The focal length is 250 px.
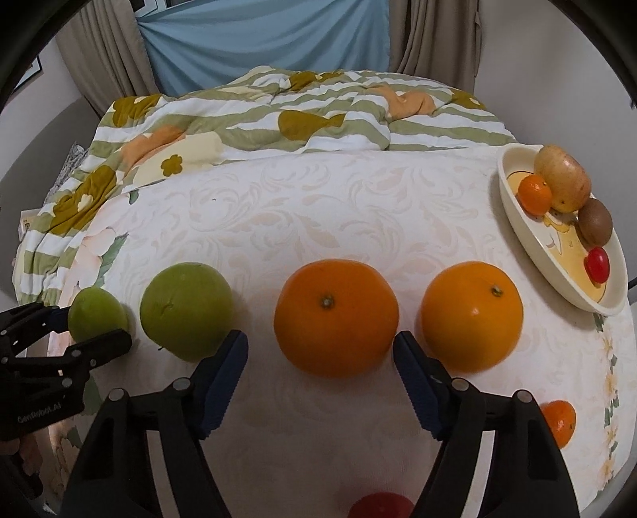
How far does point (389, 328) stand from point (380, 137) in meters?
0.505

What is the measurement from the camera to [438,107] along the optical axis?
0.607m

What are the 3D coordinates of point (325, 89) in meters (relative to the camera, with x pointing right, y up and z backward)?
(0.022, 0.651, -0.696)

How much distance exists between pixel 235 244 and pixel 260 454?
5.51 inches

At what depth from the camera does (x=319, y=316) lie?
9.6 centimetres

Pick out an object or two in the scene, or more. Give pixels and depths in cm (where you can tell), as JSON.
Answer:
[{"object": "red fruit", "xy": [380, 504]}, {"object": "large orange", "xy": [336, 316], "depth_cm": 9.5}, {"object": "cream plate", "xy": [513, 207], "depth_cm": 13.2}, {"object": "striped quilt", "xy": [279, 111], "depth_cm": 54.0}]

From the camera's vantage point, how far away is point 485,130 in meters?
0.528

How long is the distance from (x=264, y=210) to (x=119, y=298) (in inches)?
5.88

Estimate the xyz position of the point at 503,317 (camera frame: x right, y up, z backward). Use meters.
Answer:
(0.082, -0.020, -0.085)

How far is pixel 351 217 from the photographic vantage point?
17.3 cm

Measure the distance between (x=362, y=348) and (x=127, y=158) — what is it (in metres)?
0.885

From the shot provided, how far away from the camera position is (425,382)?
0.244ft

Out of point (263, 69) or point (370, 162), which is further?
point (263, 69)

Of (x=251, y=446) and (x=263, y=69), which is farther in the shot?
(x=263, y=69)

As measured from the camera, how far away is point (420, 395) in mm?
77

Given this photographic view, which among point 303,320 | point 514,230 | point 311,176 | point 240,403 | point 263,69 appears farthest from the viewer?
point 263,69

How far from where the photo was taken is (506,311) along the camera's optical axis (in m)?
0.085

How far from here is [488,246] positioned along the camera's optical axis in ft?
0.502
